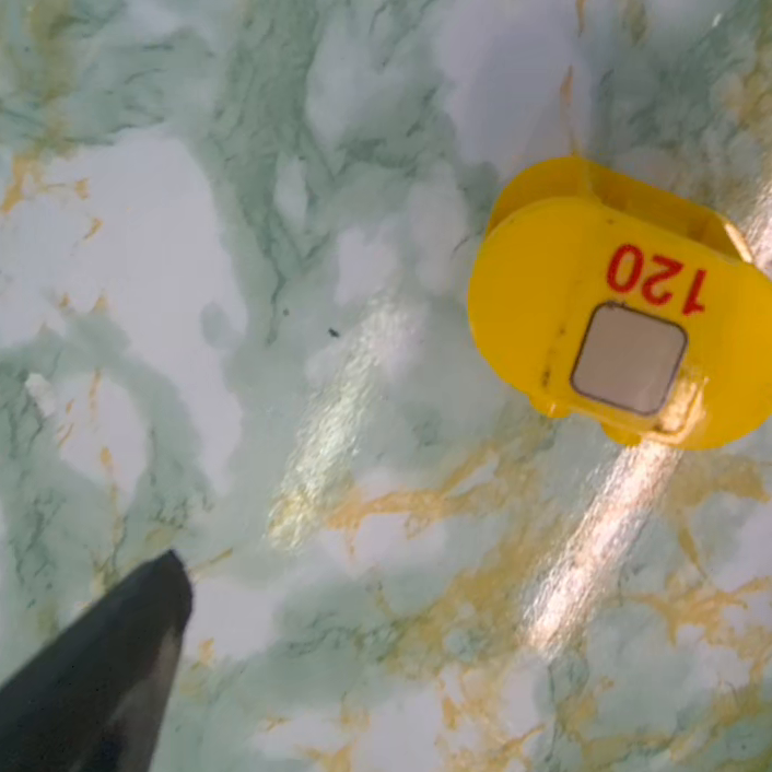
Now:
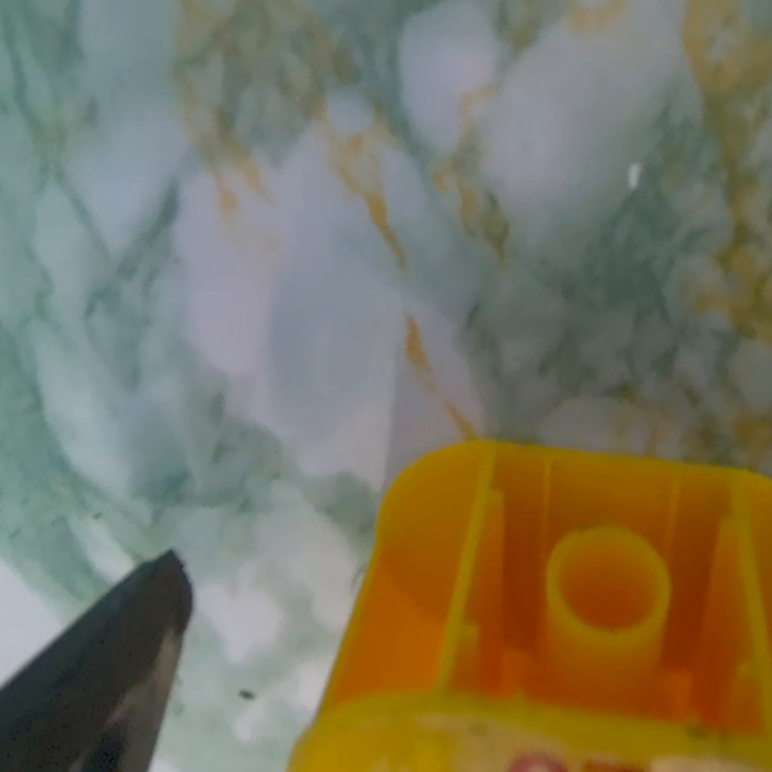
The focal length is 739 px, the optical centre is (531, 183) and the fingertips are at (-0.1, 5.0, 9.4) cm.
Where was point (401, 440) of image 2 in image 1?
[532, 148]
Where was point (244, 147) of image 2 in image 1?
out of view
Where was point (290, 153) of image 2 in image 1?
out of view
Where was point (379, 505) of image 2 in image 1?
[503, 189]
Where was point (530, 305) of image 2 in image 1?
[639, 79]
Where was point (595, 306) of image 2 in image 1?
[673, 89]
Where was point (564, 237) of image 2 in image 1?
[671, 44]
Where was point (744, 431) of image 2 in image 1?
[725, 188]
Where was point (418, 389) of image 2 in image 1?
[556, 116]
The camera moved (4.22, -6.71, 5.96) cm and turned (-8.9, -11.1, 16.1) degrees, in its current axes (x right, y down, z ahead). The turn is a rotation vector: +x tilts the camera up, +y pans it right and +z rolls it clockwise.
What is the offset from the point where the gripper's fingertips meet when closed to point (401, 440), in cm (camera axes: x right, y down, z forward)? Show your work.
In image 1: (532, 148)
Lens distortion: small
Corrected for the turn = (532, 148) rotated by (8.9, 11.1, -16.1) degrees = (650, 11)
Parallax in y = 11 - 440 = -429 px
Pixels from centre = 11 - 183 = -172 px
Depth = (focal length · move down - pixels from centre · move ahead) / parallax = (739 · (-6.71) - (-172) · 5.96) / (-429) = (-4958.69 - (-1025.12)) / (-429) = -3933.57 / (-429) = 9.2 cm
Right of the camera ≈ -1.6 cm
Down from the camera ≈ 3.0 cm
Offset = (right, down, depth) - fingertips = (-1.6, 3.0, 9.2) - (-0.1, 5.0, 9.4) = (-1.5, -2.0, -0.2) cm
Is that point where the fingertips would close? no
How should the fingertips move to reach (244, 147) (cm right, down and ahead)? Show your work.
In image 1: out of view, so can't triangulate
Estimated depth ≈ 8.1 cm
Right of the camera = (x - centre x) · depth / focal length = (244 - 531) · 8.1 / 739 = -3.1 cm
Down from the camera = (y - centre y) · depth / focal length = (147 - 183) · 8.1 / 739 = -0.4 cm
Offset = (right, down, depth) - fingertips = (-3.1, -0.4, 8.1) - (-0.1, 5.0, 9.4) = (-3.0, -5.4, -1.3) cm
Is that point where the fingertips would close? no
